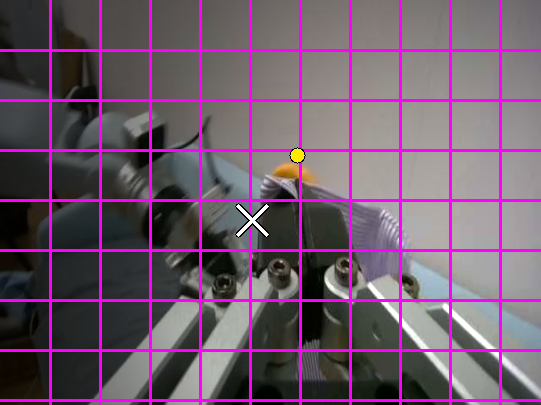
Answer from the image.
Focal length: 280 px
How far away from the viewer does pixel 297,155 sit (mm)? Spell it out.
Eight hundred forty-nine millimetres.
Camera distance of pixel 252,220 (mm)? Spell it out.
Nine hundred forty-eight millimetres.
